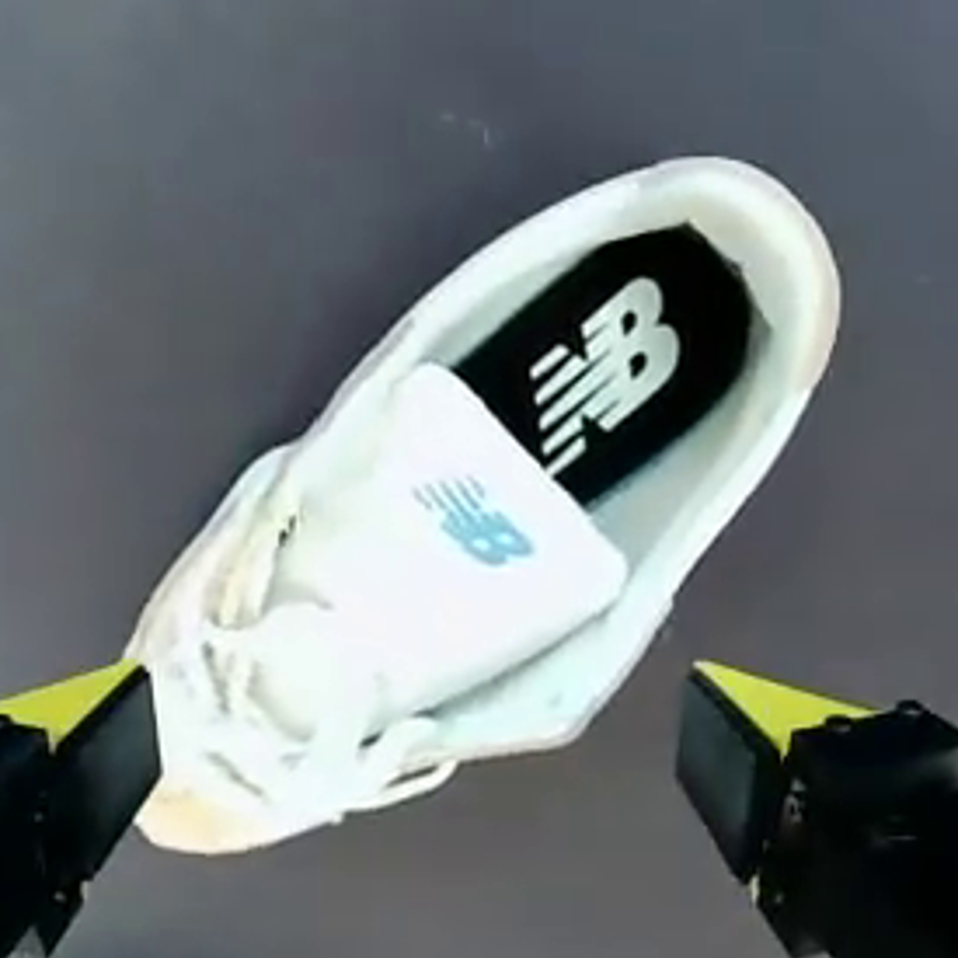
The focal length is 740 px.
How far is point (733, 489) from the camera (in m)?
0.160
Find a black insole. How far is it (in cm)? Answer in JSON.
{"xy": [618, 360], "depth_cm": 20.3}
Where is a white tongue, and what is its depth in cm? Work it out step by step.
Pixel: (447, 562)
Edge pixels: (311, 492), (490, 678)
Apparent size = √((490 − 311)² + (678 − 492)²) = 258 px
True size ≈ 6.0 cm
Depth = focal length × true size ÷ apparent size = 740 × 6.0 ÷ 258 = 17.2 cm
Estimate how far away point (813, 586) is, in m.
0.233
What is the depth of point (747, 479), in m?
0.159
